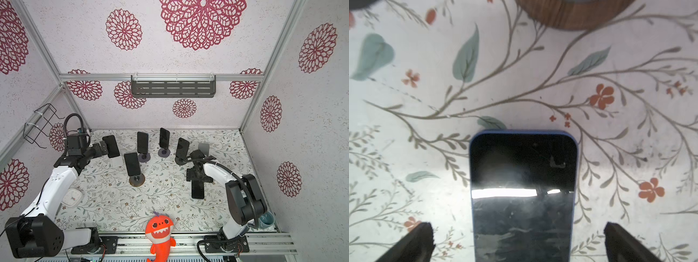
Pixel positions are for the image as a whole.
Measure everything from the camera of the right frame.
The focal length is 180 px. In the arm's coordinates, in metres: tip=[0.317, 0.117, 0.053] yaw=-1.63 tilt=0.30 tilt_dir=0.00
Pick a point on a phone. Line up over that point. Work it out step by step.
Phone: pixel (523, 211)
Spot straight below the gripper: (520, 201)
Error right in the picture ≈ 0.002 m
Error up in the picture ≈ -0.007 m
Picture right, in the arm's axes = (cos(yaw), sin(yaw)) = (cos(-1.63), sin(-1.63)) = (-0.059, -0.998)
Picture up, in the arm's axes = (-sin(yaw), cos(yaw)) = (0.998, -0.059)
Move = error right * picture right + error up * picture up = 0.002 * (-0.059, -0.998) + (-0.007) * (0.998, -0.059) = (-0.007, -0.002) m
New position = tip + move = (0.317, 0.117) + (-0.007, -0.002) = (0.310, 0.115) m
Distance to move = sqrt((-0.007)^2 + (-0.002)^2) = 0.007 m
Already lined up (within 0.02 m)? 0.007 < 0.02, so yes
